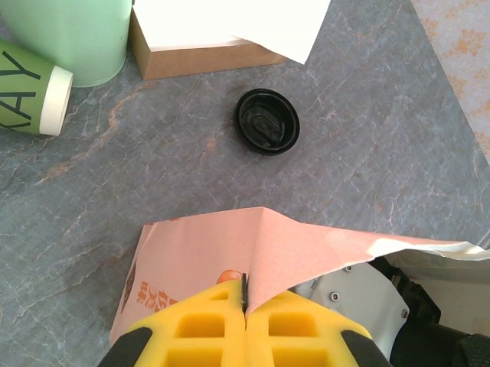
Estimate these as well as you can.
Which side of the black lid, right or left as the camera sees it, would you poke so that it slides farther from the lidless dark green cup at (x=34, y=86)?
Answer: Left
Which way could the lidless dark green cup slide in the image and risk hitting the black lid, right or left?
Answer: Right
If an editor dragged the two together until they overlapped, respecting occlusion by depth, which of the black lid or the lidless dark green cup would stay fully visible?
Answer: The lidless dark green cup
